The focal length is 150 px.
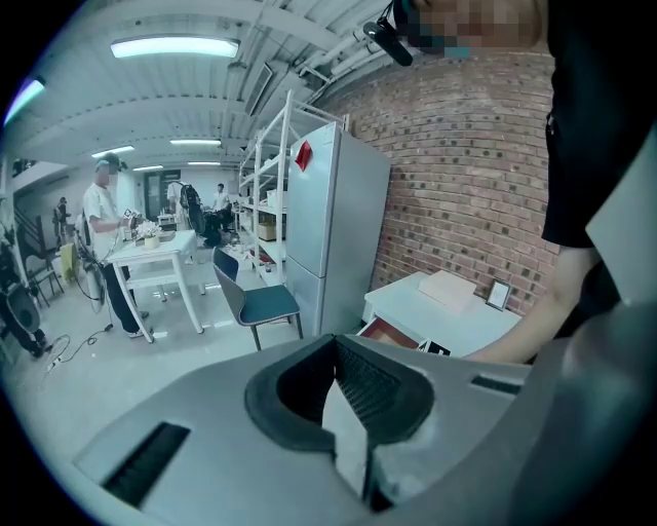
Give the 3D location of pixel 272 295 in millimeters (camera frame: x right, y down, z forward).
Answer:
(-420, 253, 1085)

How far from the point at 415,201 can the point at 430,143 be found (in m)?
0.411

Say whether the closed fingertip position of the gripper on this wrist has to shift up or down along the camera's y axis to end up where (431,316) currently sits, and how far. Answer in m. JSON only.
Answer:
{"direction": "down", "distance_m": 0.171}

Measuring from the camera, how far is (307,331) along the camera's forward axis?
113.6 centimetres

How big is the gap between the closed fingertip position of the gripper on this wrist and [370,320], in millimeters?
664

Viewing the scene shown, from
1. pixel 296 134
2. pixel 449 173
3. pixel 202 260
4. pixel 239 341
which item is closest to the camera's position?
pixel 449 173

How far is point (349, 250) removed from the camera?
0.967 meters

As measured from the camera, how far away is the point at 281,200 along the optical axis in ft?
3.590

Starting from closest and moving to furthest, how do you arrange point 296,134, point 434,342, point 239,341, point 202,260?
1. point 434,342
2. point 296,134
3. point 239,341
4. point 202,260

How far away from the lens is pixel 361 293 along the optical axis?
4.025ft

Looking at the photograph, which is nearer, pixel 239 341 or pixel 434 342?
pixel 434 342

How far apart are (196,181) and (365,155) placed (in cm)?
514.6

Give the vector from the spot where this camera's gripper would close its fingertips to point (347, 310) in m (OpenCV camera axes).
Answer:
(0.131, 0.339, 1.072)

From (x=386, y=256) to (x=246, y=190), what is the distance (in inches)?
132.25

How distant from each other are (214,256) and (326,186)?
67.4cm

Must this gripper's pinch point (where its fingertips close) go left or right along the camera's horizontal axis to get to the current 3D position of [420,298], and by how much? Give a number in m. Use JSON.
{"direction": "right", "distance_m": 0.419}

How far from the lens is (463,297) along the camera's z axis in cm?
57.5

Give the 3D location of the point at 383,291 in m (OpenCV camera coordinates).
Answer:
(0.251, 0.142, 0.697)

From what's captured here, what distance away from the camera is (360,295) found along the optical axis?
123.1 centimetres

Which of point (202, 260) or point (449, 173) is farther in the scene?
point (202, 260)

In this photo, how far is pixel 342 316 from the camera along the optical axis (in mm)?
1170

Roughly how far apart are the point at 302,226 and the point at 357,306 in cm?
78.7

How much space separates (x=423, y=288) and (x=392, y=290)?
0.521ft

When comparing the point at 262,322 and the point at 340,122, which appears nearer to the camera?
the point at 262,322

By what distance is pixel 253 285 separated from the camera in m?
1.890

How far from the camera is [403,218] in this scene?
1017 millimetres

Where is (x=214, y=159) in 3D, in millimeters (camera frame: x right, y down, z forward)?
(-3516, -3084, 3558)
